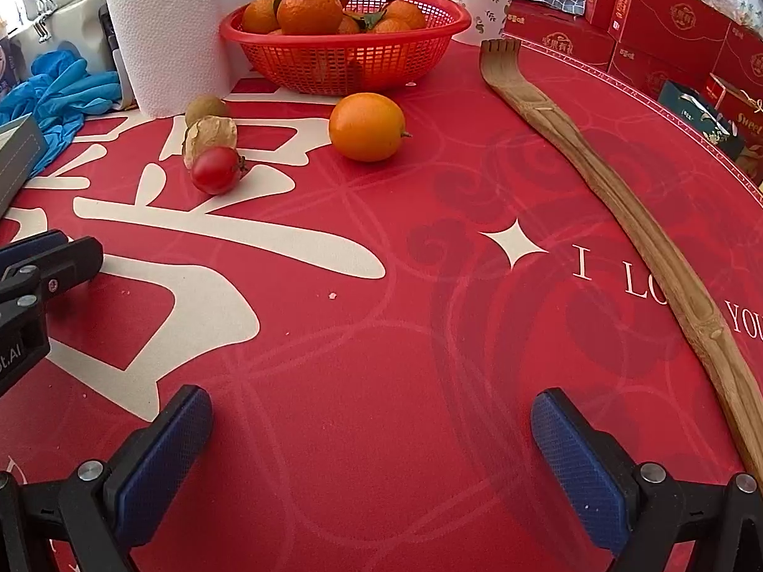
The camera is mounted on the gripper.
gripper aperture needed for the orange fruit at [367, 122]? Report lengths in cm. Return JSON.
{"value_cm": 3.5}
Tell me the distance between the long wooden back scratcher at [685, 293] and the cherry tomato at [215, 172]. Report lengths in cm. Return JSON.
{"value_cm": 21.8}
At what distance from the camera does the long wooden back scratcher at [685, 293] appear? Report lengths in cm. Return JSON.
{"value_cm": 12.8}
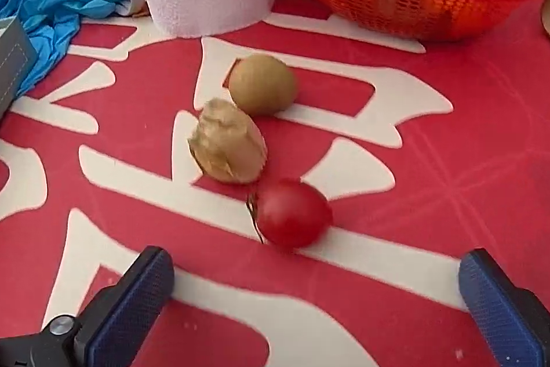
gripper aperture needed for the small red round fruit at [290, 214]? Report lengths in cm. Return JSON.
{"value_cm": 2.4}
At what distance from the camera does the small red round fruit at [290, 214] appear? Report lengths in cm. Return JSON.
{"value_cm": 10.7}
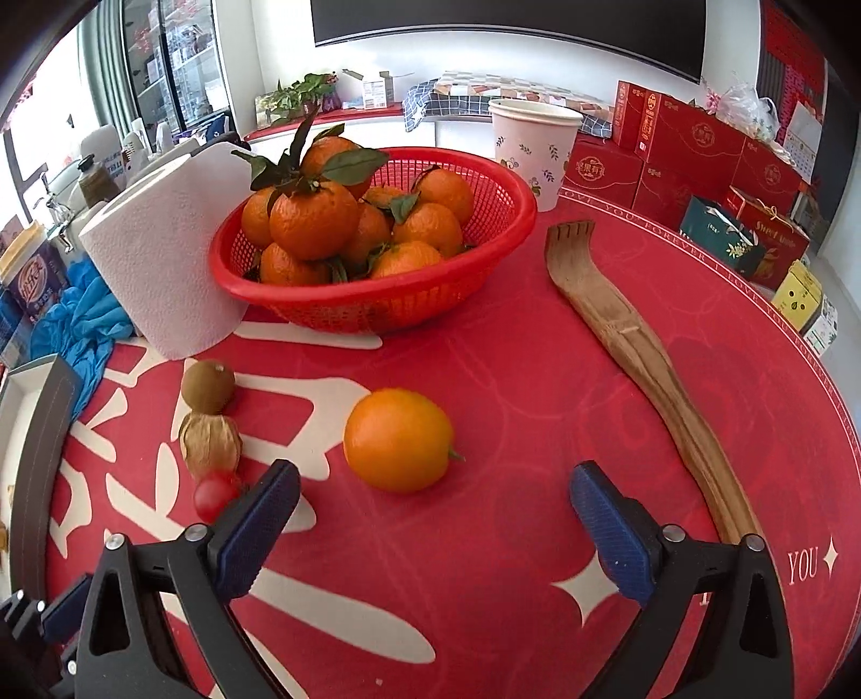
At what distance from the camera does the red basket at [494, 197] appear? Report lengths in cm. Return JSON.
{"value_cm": 17.6}
